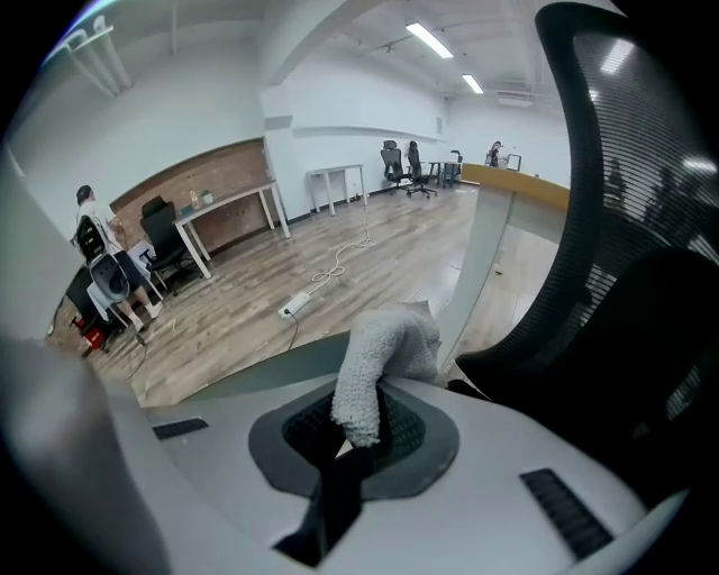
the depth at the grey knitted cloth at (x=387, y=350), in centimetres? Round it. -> The depth of the grey knitted cloth at (x=387, y=350) is 10 cm.
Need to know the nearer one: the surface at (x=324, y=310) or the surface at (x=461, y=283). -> Of the surface at (x=324, y=310) and the surface at (x=461, y=283), the shallower in depth is the surface at (x=461, y=283).
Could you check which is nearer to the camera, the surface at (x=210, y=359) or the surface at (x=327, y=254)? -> Comparing the surface at (x=210, y=359) and the surface at (x=327, y=254), the smaller distance from the camera belongs to the surface at (x=210, y=359).
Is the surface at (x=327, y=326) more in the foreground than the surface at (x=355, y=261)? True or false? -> true
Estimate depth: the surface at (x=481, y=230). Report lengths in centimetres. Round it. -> The distance between the camera and the surface at (x=481, y=230) comes out to 22 cm.
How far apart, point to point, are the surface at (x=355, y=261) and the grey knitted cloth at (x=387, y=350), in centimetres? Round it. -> The 3D distance between the surface at (x=355, y=261) and the grey knitted cloth at (x=387, y=350) comes to 138 cm.
